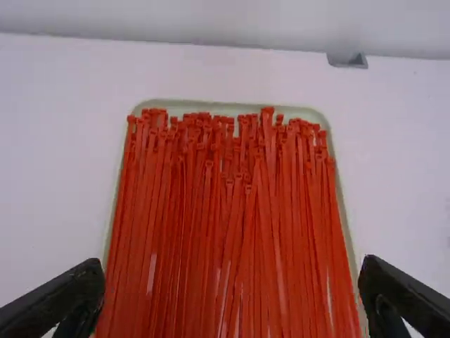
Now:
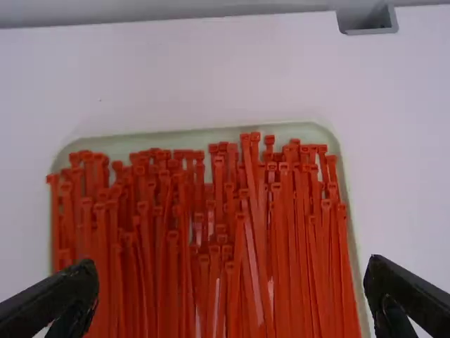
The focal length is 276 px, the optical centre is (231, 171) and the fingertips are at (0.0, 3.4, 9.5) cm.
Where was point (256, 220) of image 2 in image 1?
[268, 160]
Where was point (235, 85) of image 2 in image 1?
[258, 84]
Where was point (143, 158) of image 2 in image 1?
[192, 116]
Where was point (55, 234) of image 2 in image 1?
[127, 153]
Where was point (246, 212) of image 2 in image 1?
[262, 154]
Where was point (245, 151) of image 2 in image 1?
[263, 117]
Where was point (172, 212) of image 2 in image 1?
[210, 148]
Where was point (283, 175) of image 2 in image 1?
[289, 135]
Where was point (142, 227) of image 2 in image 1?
[188, 154]
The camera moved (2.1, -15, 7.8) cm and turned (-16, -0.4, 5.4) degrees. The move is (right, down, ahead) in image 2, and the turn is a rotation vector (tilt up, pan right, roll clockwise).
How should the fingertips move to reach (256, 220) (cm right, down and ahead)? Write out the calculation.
In image 1: (268, 160)
Lens distortion: small
Corrected for the turn = (268, 160) rotated by (16, 0.4, -5.4) degrees = (267, 76)
Disparity in y = 76 - 220 = -144 px
Pixels from centre = 76 - 171 = -95 px
Depth = (focal length * move down - pixels from centre * move ahead) / disparity = (276 * (-15) - (-95) * 7.8) / (-144) = (-4140 - (-741)) / (-144) = -3399 / (-144) = 23.6 cm
Right of the camera = (x - centre x) * depth / focal length = (256 - 231) * 23.6 / 276 = 2.1 cm
Down from the camera = (y - centre y) * depth / focal length = (220 - 171) * 23.6 / 276 = 4.2 cm
From the fingertips = (right, down, depth) - fingertips = (2.1, 4.2, 23.6) - (0.0, 3.4, 9.5) = (2.1, 0.8, 14.1) cm
Between the fingers? no
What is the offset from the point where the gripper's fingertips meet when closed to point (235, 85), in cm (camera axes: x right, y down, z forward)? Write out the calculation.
In image 1: (258, 84)
Lens distortion: small
Corrected for the turn = (258, 84) rotated by (16, 0.4, -5.4) degrees = (250, -14)
Disparity in y = -14 - 85 = -99 px
Pixels from centre = -14 - 171 = -185 px
Depth = (focal length * move down - pixels from centre * move ahead) / disparity = (276 * (-15) - (-185) * 7.8) / (-99) = (-4140 - (-1443)) / (-99) = -2697 / (-99) = 27.2 cm
Right of the camera = (x - centre x) * depth / focal length = (235 - 231) * 27.2 / 276 = 0.4 cm
Down from the camera = (y - centre y) * depth / focal length = (85 - 171) * 27.2 / 276 = -8.5 cm
From the fingertips = (right, down, depth) - fingertips = (0.4, -8.5, 27.2) - (0.0, 3.4, 9.5) = (0.4, -11.9, 17.7) cm
Between the fingers? no
